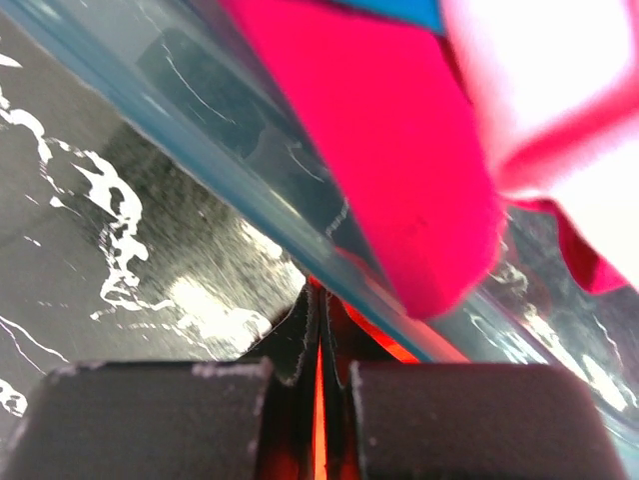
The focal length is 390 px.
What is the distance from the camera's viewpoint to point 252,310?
0.523 ft

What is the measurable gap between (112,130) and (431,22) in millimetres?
116

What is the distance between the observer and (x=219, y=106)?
0.12 meters

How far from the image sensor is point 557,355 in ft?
0.53

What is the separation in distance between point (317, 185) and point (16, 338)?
0.16 metres

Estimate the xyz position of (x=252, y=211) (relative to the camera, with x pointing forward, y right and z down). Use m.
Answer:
(0.138, -0.025, -0.012)

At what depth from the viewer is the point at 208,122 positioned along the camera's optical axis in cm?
12.4

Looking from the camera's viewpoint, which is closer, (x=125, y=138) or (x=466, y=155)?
(x=466, y=155)

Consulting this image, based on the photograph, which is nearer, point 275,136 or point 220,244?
point 275,136

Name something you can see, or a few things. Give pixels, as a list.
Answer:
- pink shirt (399, 150)

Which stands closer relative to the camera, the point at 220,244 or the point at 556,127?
the point at 556,127

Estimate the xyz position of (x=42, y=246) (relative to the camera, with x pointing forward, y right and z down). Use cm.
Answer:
(15.1, -11.0, 0.1)

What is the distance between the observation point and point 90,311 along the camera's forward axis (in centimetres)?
16.5

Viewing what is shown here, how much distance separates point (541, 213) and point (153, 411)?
0.446ft

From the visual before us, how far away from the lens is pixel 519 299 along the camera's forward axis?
0.490 ft

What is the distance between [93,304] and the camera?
0.535 ft

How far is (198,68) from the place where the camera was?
11.6cm

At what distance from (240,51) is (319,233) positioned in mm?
63
